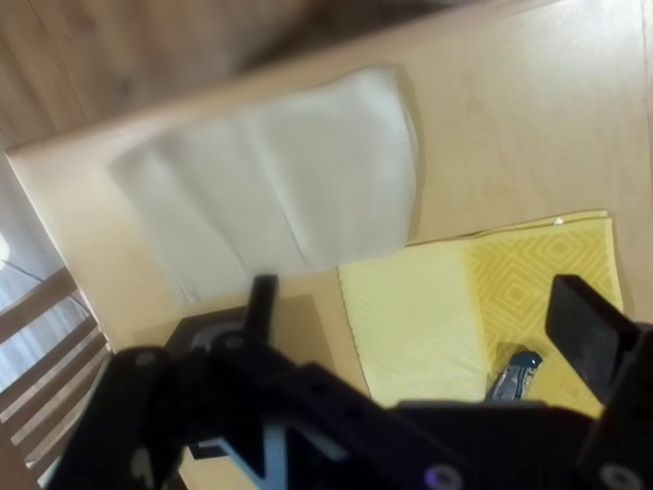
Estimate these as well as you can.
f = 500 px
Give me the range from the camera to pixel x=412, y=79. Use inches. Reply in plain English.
It's about 21.2 inches away.
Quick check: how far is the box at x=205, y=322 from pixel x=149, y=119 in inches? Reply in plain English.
About 10.5 inches.
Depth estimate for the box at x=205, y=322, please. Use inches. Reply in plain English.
Depth: 26.1 inches.
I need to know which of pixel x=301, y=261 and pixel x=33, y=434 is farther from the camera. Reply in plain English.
Pixel x=33, y=434 is further away.
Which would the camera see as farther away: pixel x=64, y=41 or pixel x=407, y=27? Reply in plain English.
pixel x=64, y=41
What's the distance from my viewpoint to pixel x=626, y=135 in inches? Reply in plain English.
Approximately 21.5 inches.
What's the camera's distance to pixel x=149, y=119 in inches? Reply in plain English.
I'd say 22.7 inches.
